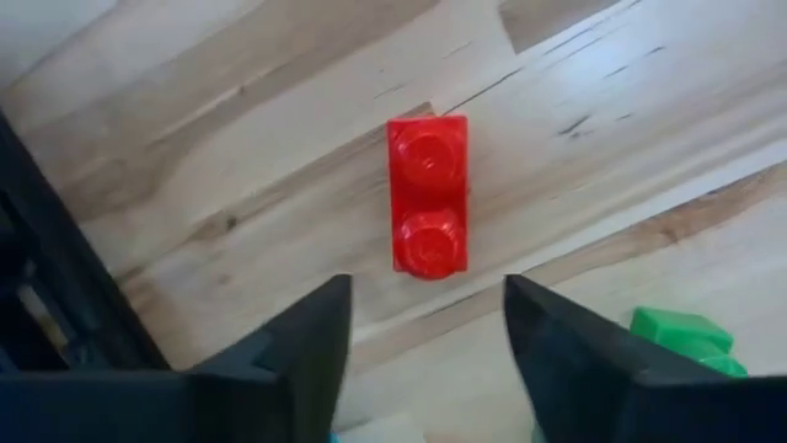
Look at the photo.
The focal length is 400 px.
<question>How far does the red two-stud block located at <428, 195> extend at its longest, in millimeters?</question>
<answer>57</answer>
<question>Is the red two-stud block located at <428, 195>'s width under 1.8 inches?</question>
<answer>Yes</answer>
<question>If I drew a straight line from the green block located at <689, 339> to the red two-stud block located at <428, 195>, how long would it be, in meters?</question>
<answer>0.126</answer>
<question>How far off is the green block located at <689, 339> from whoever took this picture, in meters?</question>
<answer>0.163</answer>
